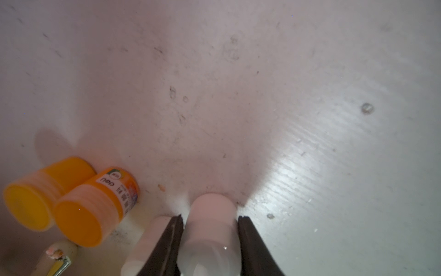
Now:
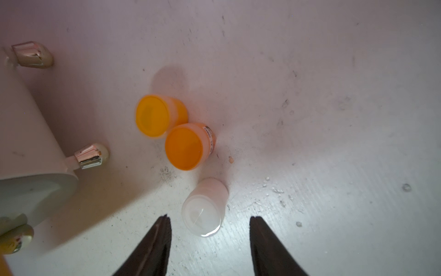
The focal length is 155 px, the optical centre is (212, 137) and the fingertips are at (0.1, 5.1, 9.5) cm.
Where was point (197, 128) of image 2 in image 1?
[85, 188]
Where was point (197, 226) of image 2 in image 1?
out of view
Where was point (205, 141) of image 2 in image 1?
[100, 198]
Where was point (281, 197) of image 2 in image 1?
[235, 198]
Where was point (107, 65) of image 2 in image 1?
out of view
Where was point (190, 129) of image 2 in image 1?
[67, 201]
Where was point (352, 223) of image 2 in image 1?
[326, 184]
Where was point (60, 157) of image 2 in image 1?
out of view
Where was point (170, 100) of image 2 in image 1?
[41, 174]
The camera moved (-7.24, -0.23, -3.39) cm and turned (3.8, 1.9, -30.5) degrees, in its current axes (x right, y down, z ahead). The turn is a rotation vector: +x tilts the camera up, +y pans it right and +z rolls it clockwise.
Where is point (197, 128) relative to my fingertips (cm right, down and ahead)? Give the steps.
In image 1: (85, 188)
Lens distortion: small
With the camera's turn undone = (85, 188) rotated by (-3.8, -1.9, 30.5) degrees = (64, 124)
Shift in x = 64 − 197 = -133 px
Pixels from centre = 64 − 212 = -148 px
Depth = (focal length × move right − pixels from centre × move ahead) / shift = (155 × (-7.24) − (-148) × (-3.39)) / (-133) = (-1122.2 − 501.72) / (-133) = -1623.92 / (-133) = 12.2 cm
Right of the camera = (x − centre x) × depth / focal length = (197 − 212) × 12.2 / 155 = -1.2 cm
Down from the camera = (y − centre y) × depth / focal length = (128 − 137) × 12.2 / 155 = -0.7 cm
From the fingertips = (right, down, depth) − fingertips = (-1.2, -0.7, 12.2) − (0.1, 5.1, 9.5) = (-1.3, -5.8, 2.7) cm
Would closing now pinch that exact spot? no
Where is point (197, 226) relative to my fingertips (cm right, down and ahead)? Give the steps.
In image 1: out of view, so can't triangulate
Depth ≈ 12.3 cm
Right of the camera ≈ -1.2 cm
Down from the camera ≈ 6.6 cm
From the fingertips = (right, down, depth) − fingertips = (-1.2, 6.6, 12.3) − (0.1, 5.1, 9.5) = (-1.3, 1.5, 2.8) cm
Would closing now pinch that exact spot? no
